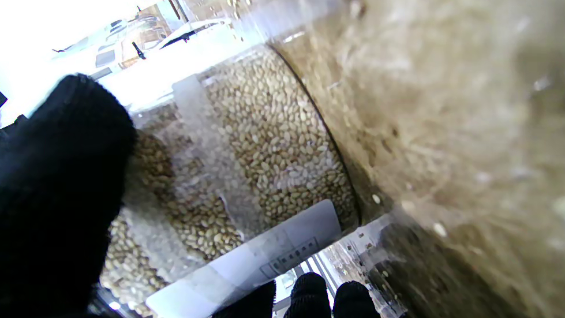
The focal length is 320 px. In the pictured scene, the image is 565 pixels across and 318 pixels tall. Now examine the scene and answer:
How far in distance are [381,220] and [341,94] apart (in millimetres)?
38

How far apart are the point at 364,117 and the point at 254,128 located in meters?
0.03

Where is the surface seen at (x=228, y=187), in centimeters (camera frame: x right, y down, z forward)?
(-1.4, 0.8, 8.4)

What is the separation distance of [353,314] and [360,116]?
0.260ft

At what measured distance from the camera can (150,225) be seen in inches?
3.12

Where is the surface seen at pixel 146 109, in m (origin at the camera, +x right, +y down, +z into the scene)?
(-0.038, -0.014, 0.090)

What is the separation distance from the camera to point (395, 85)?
4.9 centimetres

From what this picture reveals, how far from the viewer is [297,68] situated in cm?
9.1

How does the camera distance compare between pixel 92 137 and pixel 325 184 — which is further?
pixel 325 184

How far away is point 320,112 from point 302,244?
1.50 inches

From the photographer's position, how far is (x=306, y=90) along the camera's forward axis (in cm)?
9.5

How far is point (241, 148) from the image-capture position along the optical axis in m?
0.09

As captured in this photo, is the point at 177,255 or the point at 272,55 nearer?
the point at 177,255

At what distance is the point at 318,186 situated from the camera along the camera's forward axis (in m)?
0.09

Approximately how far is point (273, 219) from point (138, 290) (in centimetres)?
4.0

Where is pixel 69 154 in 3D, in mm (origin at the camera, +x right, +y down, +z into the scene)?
(-41, -1, 62)

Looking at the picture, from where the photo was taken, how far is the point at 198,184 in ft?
0.27

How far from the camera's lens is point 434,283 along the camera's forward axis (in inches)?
2.81

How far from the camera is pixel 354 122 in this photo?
0.232 feet

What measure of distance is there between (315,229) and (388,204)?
23mm

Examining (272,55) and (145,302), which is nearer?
(145,302)
